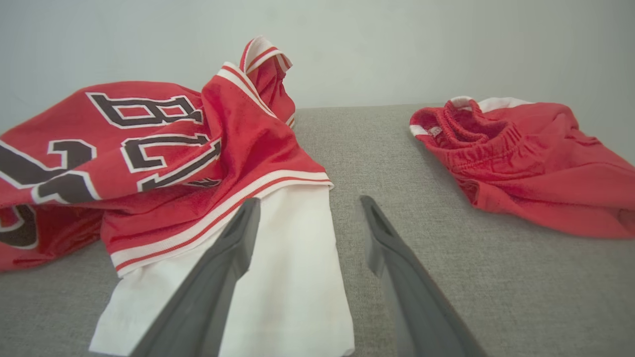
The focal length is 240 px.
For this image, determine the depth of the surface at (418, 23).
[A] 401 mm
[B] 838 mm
A

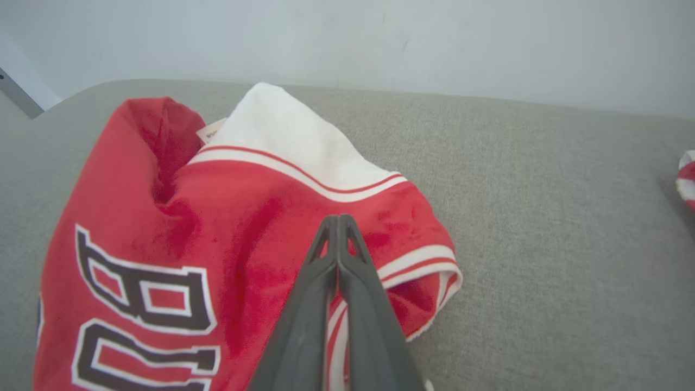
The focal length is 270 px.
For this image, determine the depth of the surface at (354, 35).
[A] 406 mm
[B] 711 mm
A

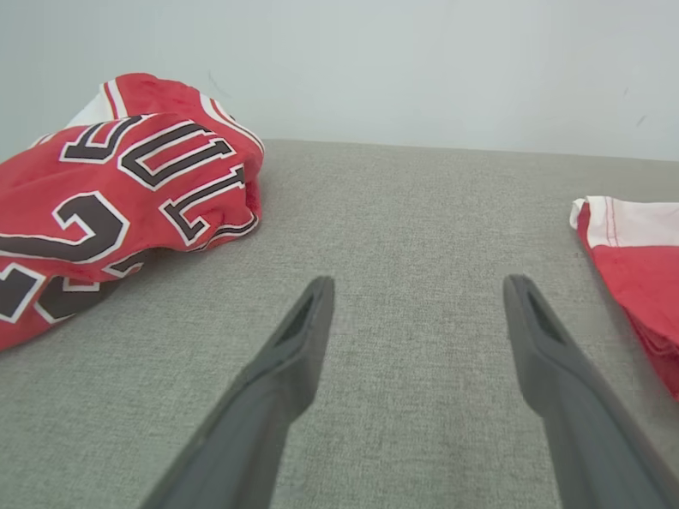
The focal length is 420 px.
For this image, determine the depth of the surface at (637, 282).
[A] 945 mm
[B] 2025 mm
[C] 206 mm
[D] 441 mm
C

